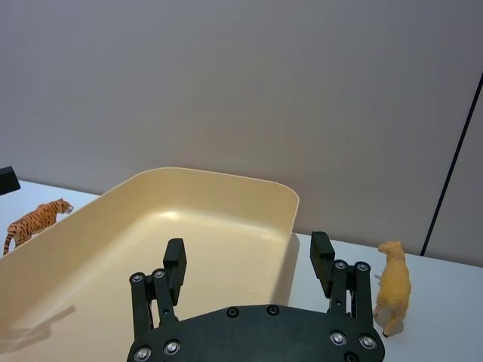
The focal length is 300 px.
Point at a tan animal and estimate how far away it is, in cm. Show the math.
Location: (393, 284)
Opposite edges: (390, 335), (396, 241)
Size in pixels = sqrt((396 - 390)**2 + (335 - 241)**2) = 94 px
Real size ~ 10.2 cm
Depth = focal length * real size / size in pixels = 300 * 10.2 / 94 = 32.6 cm
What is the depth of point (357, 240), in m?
0.45
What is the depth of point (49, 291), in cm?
32.2
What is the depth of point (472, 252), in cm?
40.7
